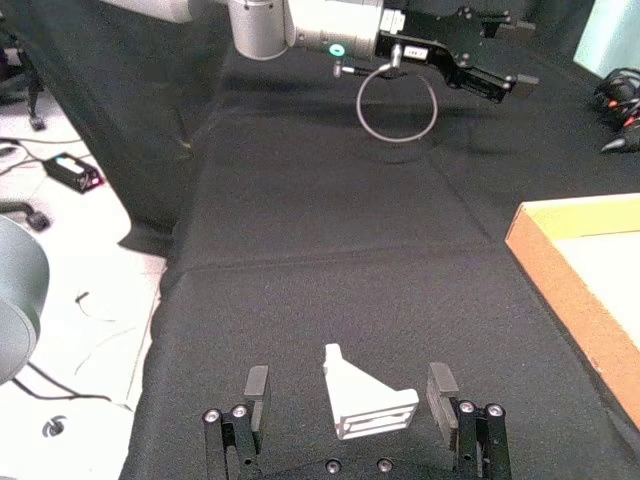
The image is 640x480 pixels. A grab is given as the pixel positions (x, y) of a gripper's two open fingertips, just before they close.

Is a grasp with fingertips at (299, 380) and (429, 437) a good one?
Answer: Yes

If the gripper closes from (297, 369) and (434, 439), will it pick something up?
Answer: Yes

